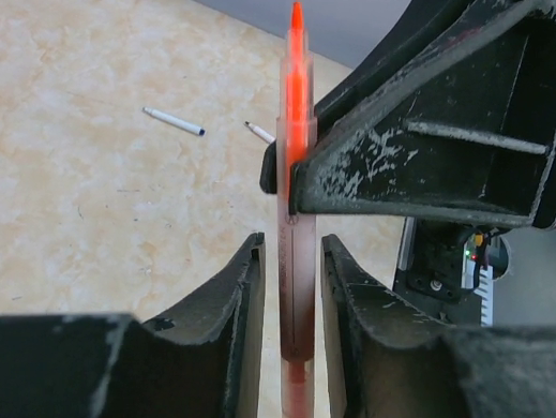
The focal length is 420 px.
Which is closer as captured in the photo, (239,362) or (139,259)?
(239,362)

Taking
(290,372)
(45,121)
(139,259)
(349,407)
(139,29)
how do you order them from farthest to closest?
(139,29), (45,121), (139,259), (290,372), (349,407)

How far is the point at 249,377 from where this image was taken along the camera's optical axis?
8.5 centimetres

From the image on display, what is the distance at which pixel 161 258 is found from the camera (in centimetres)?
45.6

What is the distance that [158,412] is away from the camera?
4.2 cm

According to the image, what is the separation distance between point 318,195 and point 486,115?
0.06 m

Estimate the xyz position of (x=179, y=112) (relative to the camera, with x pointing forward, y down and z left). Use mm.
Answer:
(561, -130, 132)

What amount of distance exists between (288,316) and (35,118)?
50.5 centimetres

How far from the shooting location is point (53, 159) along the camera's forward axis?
48.4 cm

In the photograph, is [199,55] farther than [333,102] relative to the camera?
Yes

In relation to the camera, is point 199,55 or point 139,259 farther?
point 199,55

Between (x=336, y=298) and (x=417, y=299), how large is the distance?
0.45 metres

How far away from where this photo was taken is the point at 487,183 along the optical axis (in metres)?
0.13

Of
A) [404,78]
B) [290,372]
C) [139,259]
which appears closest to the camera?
[404,78]

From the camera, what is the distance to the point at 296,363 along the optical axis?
12.4 centimetres

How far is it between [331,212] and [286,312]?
0.04 m

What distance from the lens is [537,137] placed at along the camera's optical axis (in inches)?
4.55

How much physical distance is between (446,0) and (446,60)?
1.32 inches

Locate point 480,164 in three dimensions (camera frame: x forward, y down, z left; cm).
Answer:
(12.2, -1.3, -6.0)

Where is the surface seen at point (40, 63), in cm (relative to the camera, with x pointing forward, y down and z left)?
(54.8, -19.1, 31.2)

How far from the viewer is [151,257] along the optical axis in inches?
17.88

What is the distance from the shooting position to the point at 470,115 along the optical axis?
0.371 ft

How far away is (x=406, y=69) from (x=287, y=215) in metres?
0.05
